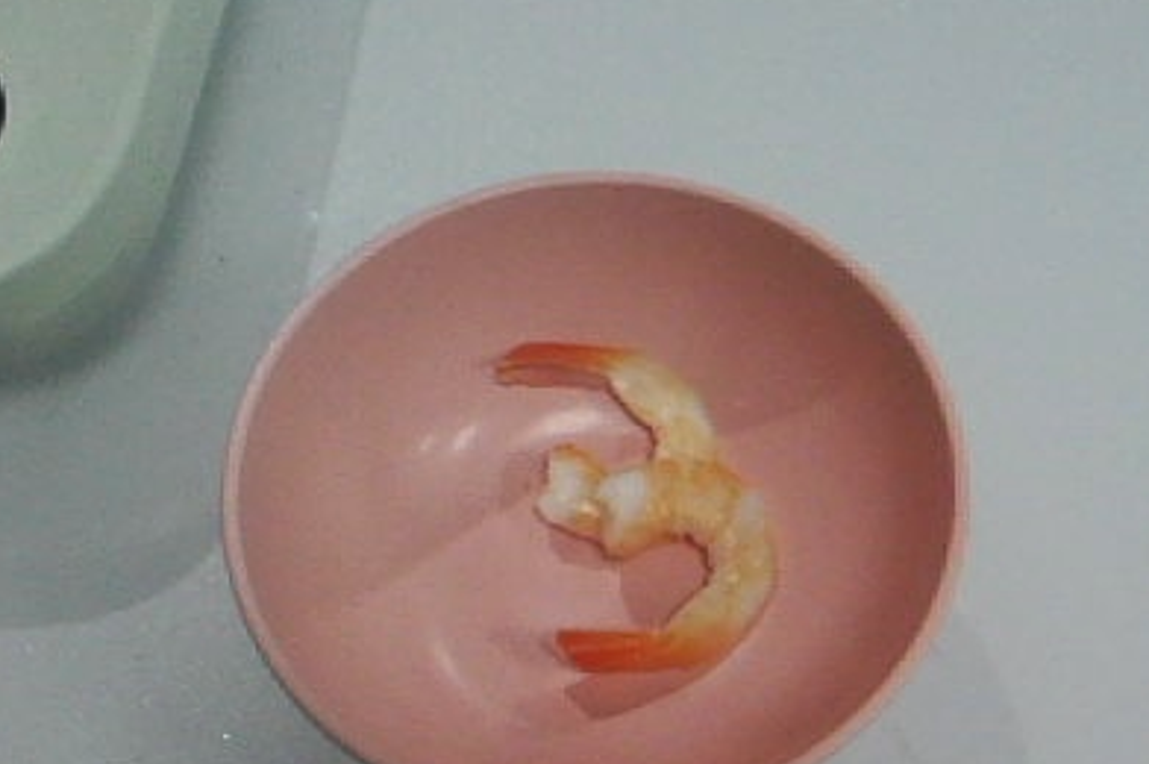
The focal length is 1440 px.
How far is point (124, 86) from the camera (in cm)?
30.2
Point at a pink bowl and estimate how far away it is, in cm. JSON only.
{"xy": [406, 589], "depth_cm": 30.6}
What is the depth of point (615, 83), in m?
0.39
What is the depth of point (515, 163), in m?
0.37
